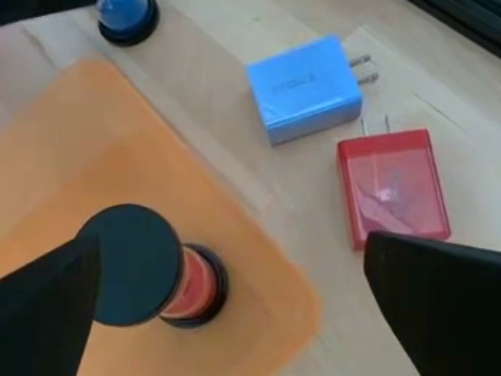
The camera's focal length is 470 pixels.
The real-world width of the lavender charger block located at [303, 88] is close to 55 millimeters.
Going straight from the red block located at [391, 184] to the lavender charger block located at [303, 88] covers 71 millimeters.
